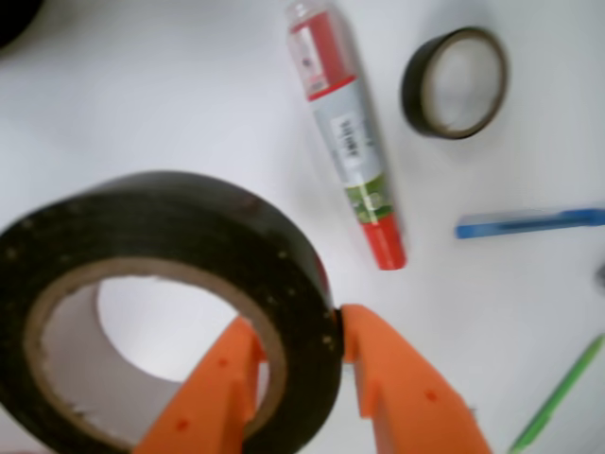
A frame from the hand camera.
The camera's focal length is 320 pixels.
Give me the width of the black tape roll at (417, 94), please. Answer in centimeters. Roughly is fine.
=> 5
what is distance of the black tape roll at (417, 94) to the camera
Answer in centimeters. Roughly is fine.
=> 15
